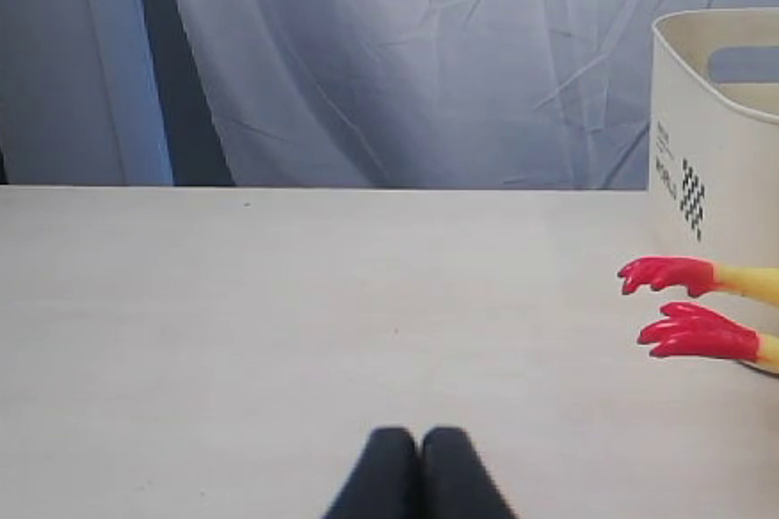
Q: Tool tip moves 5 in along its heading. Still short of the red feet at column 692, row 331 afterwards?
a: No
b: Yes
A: b
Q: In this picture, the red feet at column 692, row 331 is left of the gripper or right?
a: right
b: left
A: a
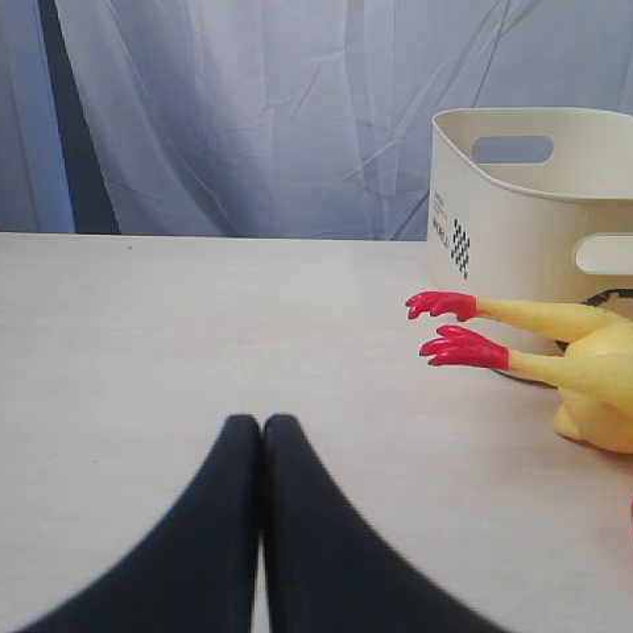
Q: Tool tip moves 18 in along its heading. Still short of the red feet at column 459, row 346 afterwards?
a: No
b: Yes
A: a
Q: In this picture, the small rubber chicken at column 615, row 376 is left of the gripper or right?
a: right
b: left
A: a
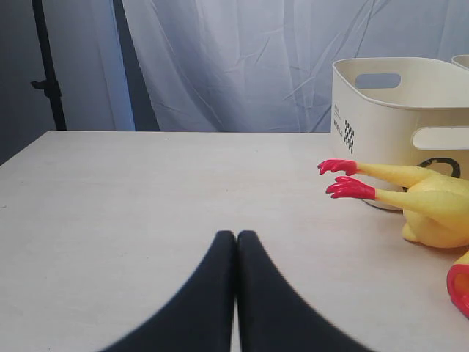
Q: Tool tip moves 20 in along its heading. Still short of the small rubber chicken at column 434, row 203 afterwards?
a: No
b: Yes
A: a
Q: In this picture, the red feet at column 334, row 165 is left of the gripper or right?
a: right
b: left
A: a
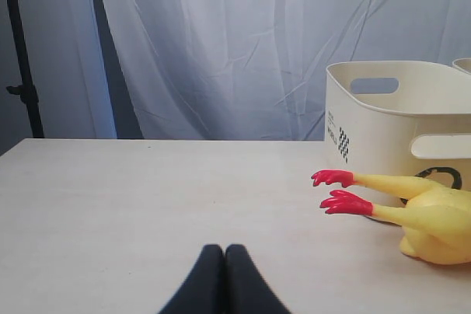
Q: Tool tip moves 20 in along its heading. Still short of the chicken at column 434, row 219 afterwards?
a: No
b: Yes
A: a
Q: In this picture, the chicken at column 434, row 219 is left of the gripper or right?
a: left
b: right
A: b
